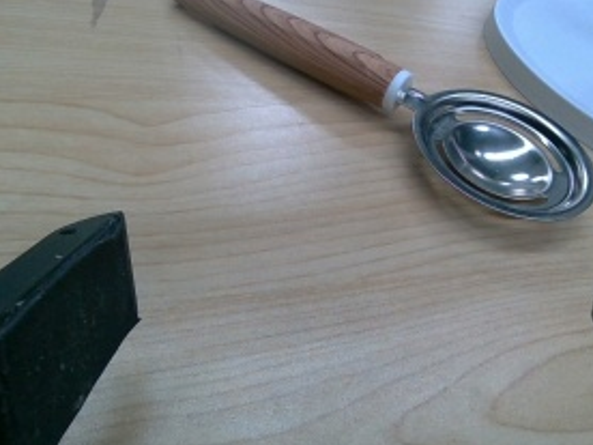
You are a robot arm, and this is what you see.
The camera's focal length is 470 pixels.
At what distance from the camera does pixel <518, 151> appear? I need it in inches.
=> ~7.0 in
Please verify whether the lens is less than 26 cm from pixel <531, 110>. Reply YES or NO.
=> YES
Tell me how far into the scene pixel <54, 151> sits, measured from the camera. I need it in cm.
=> ~15.1 cm
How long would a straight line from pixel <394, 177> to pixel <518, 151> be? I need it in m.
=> ~0.051 m
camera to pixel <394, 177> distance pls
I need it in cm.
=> ~17.3 cm
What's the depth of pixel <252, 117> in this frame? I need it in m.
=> ~0.180 m
